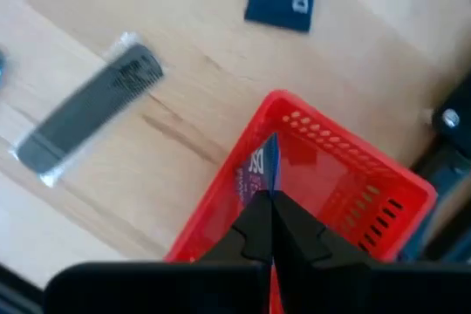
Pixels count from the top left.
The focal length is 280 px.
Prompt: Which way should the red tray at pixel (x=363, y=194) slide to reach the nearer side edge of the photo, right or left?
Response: Right

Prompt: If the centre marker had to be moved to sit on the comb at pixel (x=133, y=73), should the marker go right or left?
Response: Left

